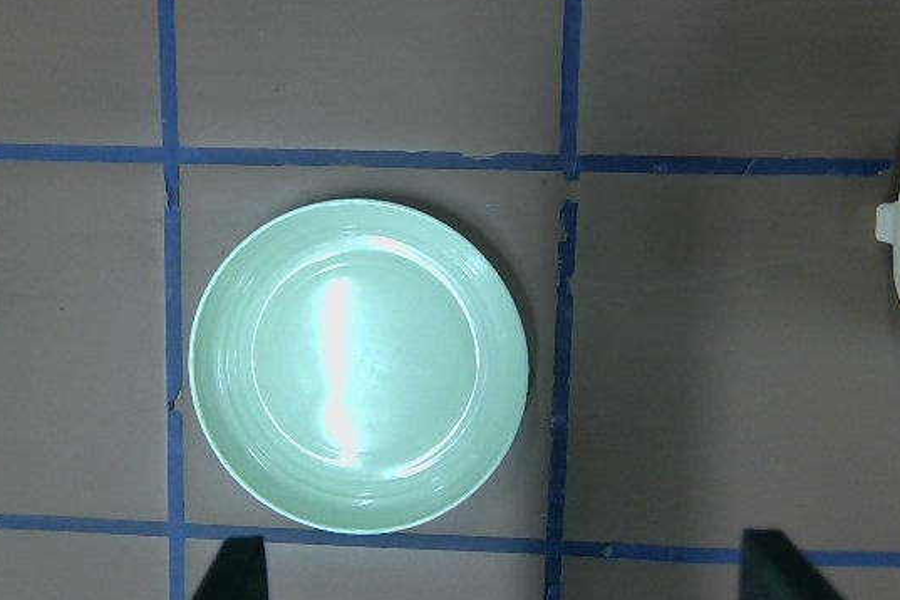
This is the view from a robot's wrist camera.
Operator: In this wrist-cam shot, is the green plate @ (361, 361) on the left or the right side of the fingers?
Robot: Left
Operator: Along the approach vector, what's the offset from the TCP to the green plate in centimetres?
Robot: Approximately 31.7 cm
